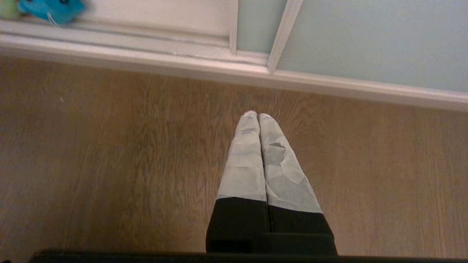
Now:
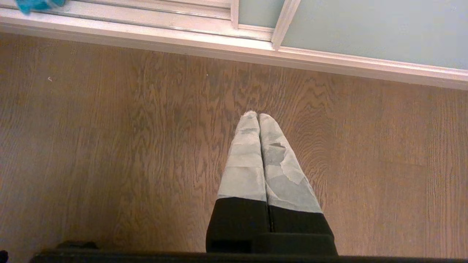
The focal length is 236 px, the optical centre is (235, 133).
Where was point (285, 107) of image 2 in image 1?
[280, 125]
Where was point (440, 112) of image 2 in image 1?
[424, 129]
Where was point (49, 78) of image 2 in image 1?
[60, 98]
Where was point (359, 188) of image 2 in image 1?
[353, 202]
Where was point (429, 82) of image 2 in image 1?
[411, 102]
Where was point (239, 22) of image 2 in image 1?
[237, 47]
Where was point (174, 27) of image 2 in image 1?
[178, 53]
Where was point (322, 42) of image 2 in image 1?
[312, 66]
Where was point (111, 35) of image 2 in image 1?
[121, 60]
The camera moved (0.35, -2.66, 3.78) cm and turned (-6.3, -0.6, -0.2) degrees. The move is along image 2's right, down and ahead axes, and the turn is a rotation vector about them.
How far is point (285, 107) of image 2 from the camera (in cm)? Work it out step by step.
Same point in image 1: (280, 125)
Lens distortion: small
Without the rotation = (280, 125) rotated by (6.3, 0.6, 0.2) degrees = (283, 99)
Shift in y = 99 - 107 = -8 px, too small to triangulate
Depth by eye ≈ 63.4 cm
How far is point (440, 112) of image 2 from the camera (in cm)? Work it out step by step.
Same point in image 1: (424, 129)
Lens distortion: small
Without the rotation = (424, 129) rotated by (6.3, 0.6, 0.2) degrees = (430, 103)
Shift in x = 430 - 440 = -10 px
Pixels from centre = 430 - 235 = 195 px
Depth = (focal length × move right - pixels from centre × move ahead) / shift = (236 × 0.35 - 195 × 3.78) / (-10) = (82.6 - 737.1) / (-10) = -654.5 / (-10) = 65.5 cm
